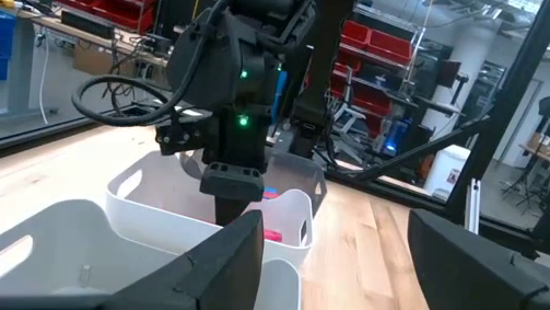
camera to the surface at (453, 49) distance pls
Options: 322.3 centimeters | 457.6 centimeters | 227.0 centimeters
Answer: 457.6 centimeters
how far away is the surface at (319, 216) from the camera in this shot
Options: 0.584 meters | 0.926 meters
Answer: 0.584 meters
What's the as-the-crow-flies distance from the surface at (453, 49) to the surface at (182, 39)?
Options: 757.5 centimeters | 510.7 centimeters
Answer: 510.7 centimeters
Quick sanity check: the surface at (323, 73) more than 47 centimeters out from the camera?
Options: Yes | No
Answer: Yes
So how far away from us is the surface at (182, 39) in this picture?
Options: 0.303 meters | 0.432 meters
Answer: 0.303 meters
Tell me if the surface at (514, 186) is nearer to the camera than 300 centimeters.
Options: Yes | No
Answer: No
